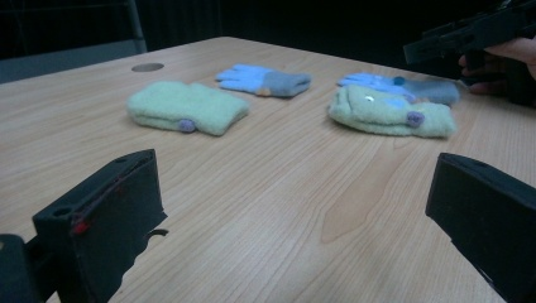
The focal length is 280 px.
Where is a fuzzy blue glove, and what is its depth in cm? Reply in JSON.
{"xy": [440, 91], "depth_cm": 31.4}
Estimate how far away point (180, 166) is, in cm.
22.0
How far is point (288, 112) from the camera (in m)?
0.30
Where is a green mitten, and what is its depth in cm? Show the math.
Location: (183, 107)
Edge pixels: (128, 100), (247, 114)
Size in the image = sqrt((247 - 128)^2 + (114 - 100)^2) = 120 px
Real size: about 11.9 cm
Depth = focal length * real size / size in the image = 280 * 11.9 / 120 = 27.8 cm
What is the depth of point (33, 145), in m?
0.24
